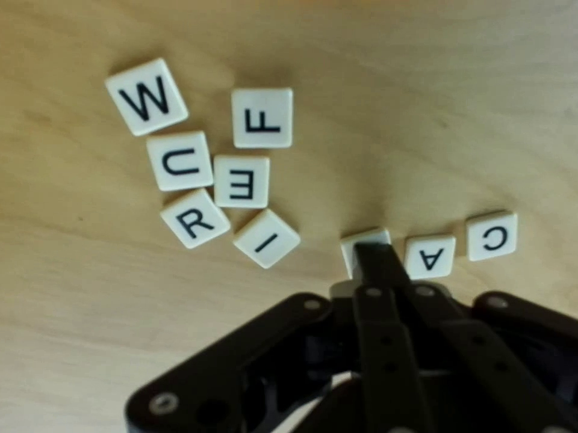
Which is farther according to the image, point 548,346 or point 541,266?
point 541,266

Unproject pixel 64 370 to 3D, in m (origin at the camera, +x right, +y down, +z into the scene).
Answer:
(-0.099, 0.068, 0.196)

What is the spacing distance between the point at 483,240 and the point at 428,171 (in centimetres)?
3.9

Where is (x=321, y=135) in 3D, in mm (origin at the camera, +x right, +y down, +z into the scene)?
(11, -27, 148)

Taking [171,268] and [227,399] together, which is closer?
[227,399]

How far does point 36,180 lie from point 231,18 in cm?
8.4

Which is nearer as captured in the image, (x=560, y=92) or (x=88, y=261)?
(x=560, y=92)

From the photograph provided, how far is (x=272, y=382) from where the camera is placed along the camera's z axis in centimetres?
10.4

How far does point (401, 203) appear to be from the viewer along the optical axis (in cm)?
16.4

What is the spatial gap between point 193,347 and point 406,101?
0.440 ft

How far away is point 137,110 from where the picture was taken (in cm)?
13.5

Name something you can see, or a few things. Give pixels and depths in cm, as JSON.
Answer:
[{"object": "covered tile", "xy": [357, 238], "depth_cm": 16.9}, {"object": "table", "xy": [90, 337], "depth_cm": 18.7}]

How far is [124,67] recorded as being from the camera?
5.23 inches

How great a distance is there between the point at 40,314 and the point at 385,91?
157 millimetres

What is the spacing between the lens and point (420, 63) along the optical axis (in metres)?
0.138

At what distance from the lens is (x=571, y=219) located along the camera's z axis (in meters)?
0.173

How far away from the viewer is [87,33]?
12.7 centimetres

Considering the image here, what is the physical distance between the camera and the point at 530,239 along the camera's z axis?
6.96 inches
